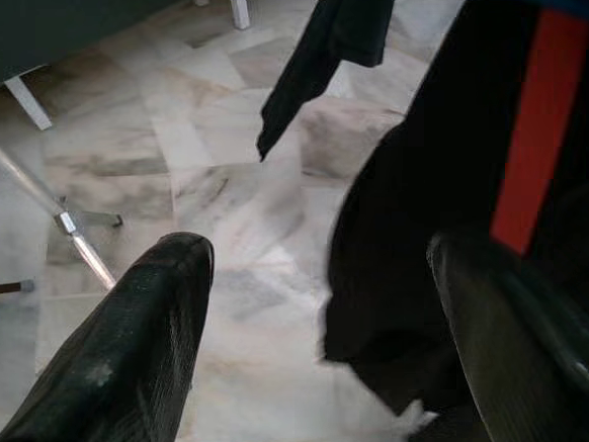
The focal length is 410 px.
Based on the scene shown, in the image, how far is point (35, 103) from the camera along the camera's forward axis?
43.96 inches

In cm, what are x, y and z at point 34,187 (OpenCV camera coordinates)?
(-37.7, -4.8, 59.5)

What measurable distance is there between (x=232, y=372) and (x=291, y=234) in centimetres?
32.6

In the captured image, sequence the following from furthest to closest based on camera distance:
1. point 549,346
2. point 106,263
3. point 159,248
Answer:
point 106,263, point 159,248, point 549,346

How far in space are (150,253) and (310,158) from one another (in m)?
0.997

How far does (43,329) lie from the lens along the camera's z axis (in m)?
0.849

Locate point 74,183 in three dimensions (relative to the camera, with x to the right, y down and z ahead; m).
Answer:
(-0.570, -0.096, 1.060)

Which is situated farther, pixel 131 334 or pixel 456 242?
pixel 456 242

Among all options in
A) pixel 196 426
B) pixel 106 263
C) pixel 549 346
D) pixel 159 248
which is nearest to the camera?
pixel 549 346

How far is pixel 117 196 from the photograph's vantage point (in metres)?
1.027

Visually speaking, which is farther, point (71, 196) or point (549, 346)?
point (71, 196)

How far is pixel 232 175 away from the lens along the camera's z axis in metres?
1.047

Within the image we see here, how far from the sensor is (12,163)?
542 millimetres

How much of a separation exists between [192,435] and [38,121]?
0.955 m

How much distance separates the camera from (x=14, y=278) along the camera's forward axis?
914 mm

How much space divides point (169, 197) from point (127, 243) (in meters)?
0.151

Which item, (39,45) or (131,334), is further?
(39,45)

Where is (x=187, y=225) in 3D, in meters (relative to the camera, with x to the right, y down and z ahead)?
(-0.253, 0.011, 0.970)

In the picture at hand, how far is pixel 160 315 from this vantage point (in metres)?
0.066

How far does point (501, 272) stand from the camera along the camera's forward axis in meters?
0.073

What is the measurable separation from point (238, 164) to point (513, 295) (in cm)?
102.9

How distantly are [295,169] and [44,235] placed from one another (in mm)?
624

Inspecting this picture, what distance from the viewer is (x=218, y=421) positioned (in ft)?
2.428
